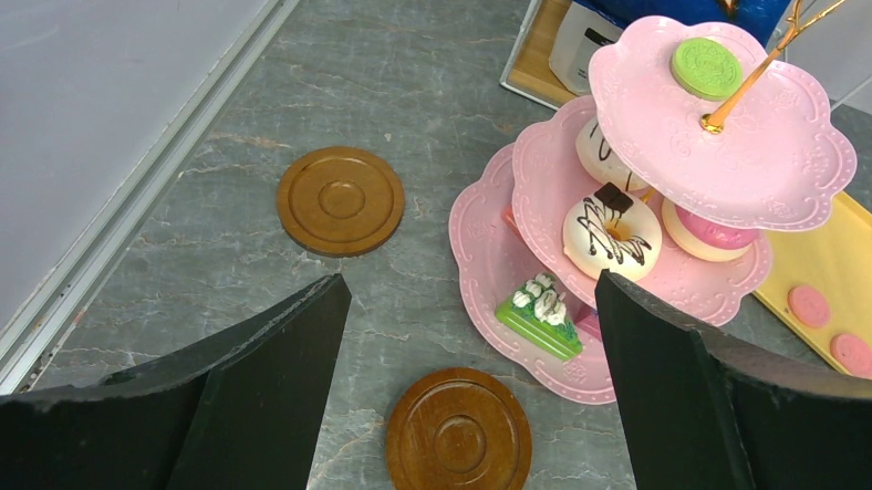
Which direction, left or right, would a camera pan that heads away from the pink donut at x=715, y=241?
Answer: left
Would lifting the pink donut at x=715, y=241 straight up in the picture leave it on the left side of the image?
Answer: no
